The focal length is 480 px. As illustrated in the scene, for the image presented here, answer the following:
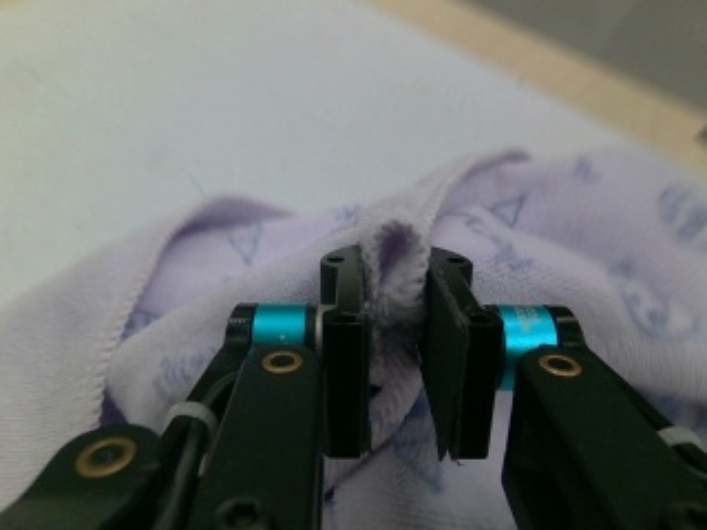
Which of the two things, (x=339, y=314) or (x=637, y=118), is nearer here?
(x=339, y=314)

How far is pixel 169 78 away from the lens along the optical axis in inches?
9.89

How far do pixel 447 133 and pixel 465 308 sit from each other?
0.198 metres

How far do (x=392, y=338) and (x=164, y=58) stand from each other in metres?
0.234

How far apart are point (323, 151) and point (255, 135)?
0.113ft

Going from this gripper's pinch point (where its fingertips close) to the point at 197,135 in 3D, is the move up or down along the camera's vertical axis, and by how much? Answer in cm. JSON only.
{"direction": "up", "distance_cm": 7.0}

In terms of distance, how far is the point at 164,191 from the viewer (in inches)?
8.17

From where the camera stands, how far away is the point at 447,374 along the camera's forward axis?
83mm

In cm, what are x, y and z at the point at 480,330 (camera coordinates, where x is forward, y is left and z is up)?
(7.6, -2.0, -1.0)

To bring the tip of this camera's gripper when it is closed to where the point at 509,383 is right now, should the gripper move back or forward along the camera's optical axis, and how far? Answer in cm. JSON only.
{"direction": "back", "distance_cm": 3.5}

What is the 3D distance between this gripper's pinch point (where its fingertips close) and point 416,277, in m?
0.019

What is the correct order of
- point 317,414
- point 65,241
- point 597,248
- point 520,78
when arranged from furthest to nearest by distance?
point 520,78 > point 65,241 > point 597,248 > point 317,414

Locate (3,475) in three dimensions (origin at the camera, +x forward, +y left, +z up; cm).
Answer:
(10.2, 7.6, -4.6)

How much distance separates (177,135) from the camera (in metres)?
0.227

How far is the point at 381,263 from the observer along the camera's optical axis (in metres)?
0.099

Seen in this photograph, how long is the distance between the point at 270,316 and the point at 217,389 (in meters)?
0.016

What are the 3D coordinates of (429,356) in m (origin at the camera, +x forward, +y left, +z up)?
(0.094, -0.015, -0.018)

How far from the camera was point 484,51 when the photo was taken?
0.326 meters

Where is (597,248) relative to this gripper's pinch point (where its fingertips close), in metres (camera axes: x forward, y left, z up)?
(0.027, -0.064, 0.012)

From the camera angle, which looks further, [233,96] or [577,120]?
[577,120]

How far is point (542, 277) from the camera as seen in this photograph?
0.406 feet

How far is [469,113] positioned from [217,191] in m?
0.151

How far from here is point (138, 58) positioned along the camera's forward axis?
0.843ft

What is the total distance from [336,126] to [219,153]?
0.063m

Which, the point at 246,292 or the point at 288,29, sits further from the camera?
the point at 288,29

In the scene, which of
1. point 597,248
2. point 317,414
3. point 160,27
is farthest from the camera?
point 160,27

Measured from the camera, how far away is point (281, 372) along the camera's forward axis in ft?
0.218
